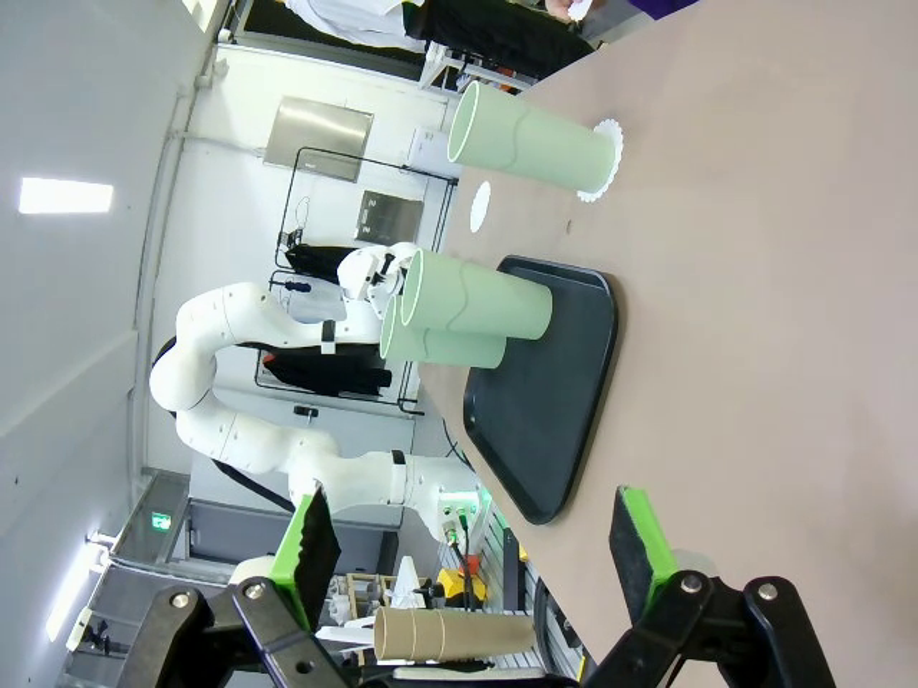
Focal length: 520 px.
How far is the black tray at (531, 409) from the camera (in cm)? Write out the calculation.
True size: about 26.5 cm
Opposite edges: (507, 490), (567, 266)
Size in the image = sqrt((567 - 507)^2 + (490 - 266)^2) = 232 px
Distance = focal length * true size / size in the image = 520 * 26.5 / 232 = 59.4 cm
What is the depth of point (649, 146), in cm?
43.8
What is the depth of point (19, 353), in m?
1.912
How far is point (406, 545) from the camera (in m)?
4.240
